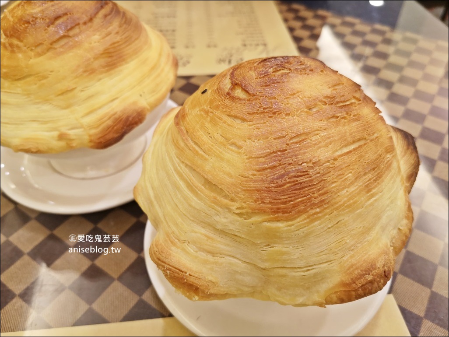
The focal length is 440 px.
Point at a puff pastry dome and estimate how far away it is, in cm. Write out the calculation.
Position in the image: (278, 187)
Opposite edges: (134, 189), (412, 182)
Apparent size = √((412 − 134)² + (189 − 182)²) = 278 px
Physical size ≈ 13.0 cm
Distance from the camera = focal length × physical size / apparent size = 440 × 13.0 / 278 = 20.6 cm
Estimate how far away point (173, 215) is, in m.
0.216
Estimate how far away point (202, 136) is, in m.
0.210
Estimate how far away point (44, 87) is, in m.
0.268
